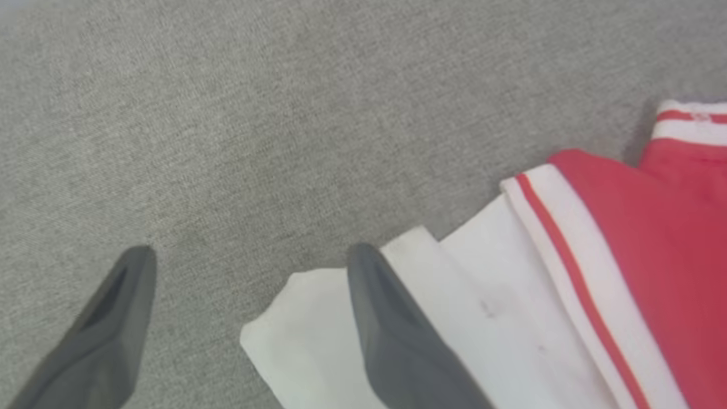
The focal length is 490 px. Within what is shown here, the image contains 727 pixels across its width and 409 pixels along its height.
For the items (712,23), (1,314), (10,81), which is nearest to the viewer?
(1,314)

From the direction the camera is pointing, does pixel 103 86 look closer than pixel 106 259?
No

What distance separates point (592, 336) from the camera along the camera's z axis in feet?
0.553

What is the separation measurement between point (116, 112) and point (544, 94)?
170mm

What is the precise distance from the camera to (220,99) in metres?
0.194

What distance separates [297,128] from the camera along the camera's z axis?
0.631 ft

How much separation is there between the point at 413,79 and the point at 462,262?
0.074 m

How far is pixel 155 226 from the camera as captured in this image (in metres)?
0.177

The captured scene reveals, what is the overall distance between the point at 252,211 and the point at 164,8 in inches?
4.10

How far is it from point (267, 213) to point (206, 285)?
0.035 meters

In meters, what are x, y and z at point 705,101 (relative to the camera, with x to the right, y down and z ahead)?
(0.127, -0.039, 0.208)

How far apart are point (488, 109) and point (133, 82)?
14.4 centimetres

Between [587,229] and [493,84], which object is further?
[493,84]

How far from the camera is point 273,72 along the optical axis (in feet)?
0.653

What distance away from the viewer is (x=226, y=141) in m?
0.189

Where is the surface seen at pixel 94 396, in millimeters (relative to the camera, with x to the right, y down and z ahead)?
(-40, 29, 67)

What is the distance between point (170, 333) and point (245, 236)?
45mm

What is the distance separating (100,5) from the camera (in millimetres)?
207

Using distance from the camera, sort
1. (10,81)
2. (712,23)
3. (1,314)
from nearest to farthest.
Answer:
(1,314) → (10,81) → (712,23)

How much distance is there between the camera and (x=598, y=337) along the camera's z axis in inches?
6.62

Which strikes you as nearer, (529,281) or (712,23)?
(529,281)

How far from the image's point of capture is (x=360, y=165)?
0.190m

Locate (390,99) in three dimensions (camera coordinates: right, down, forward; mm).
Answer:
(10, -41, 198)
